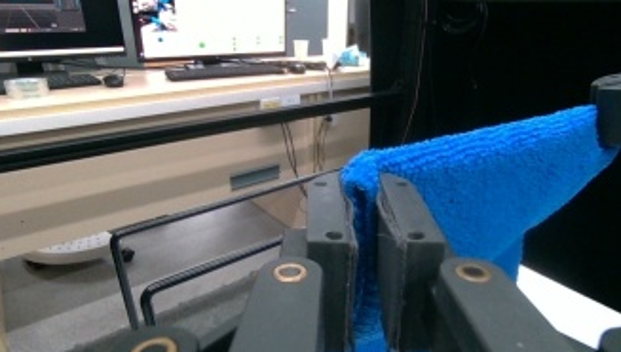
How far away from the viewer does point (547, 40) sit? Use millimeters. Roughly 1210 millimeters from the viewpoint.
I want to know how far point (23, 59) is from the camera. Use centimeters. Close to 136.7 centimeters.
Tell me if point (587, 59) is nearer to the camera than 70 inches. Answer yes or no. yes
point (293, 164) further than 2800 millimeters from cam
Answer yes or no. no
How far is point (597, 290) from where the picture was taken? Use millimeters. I'd say 1196 millimeters.
